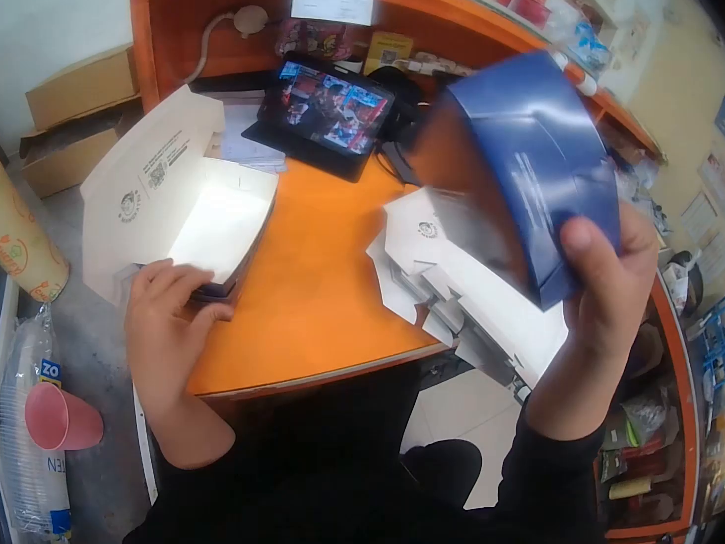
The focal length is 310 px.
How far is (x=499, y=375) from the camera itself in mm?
393

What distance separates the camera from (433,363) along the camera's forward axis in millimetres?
1125

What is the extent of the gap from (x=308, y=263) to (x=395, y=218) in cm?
14.8

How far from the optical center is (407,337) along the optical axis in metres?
0.43

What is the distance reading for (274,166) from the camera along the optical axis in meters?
0.54

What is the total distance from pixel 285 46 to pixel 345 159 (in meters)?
0.32

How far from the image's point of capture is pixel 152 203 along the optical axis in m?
0.28

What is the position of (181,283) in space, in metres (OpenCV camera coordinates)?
(-0.165, 0.010, 0.246)

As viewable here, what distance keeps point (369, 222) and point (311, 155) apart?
0.20 metres

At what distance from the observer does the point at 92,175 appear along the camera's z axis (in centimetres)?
17.8

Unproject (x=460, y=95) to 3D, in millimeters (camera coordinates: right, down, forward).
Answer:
(41, -68, 101)

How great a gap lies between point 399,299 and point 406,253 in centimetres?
6.9

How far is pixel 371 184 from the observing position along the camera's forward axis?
0.59 m

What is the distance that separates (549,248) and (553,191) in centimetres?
2.5

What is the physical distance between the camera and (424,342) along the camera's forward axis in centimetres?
43.1

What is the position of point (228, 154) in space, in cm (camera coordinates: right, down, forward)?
(-23.9, -21.9, 49.6)

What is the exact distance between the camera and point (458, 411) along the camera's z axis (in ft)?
3.79
